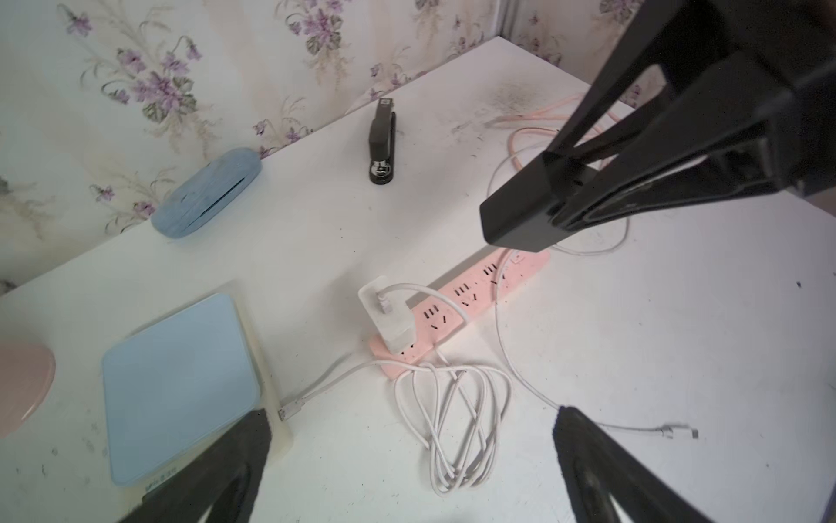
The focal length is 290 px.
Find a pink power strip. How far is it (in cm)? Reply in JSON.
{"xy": [471, 289], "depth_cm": 32.6}
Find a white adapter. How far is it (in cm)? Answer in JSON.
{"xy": [393, 322], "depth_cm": 25.2}
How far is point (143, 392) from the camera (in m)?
0.274
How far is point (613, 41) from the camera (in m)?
0.558
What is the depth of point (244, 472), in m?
0.083
